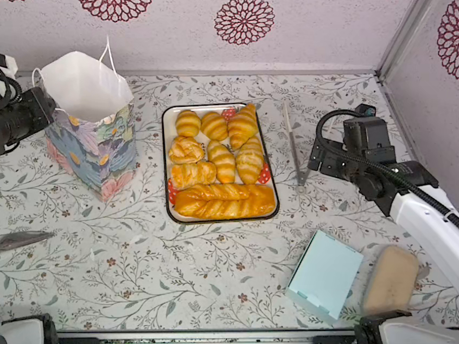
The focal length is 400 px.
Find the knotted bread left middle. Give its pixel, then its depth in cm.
(182, 149), 101.2 cm
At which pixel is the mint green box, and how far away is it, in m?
(326, 266), 0.838 m
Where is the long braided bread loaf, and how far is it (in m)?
(202, 201), 0.926 m
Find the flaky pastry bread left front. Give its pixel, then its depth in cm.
(185, 174), 96.5 cm
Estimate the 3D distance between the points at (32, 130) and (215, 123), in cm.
53.0
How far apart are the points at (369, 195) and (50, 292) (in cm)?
64.9
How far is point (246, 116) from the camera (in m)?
1.076
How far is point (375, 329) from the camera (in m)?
0.666
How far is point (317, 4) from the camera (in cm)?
111.0
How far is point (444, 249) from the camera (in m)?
0.492
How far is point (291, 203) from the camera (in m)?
0.969
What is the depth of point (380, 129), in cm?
63.3
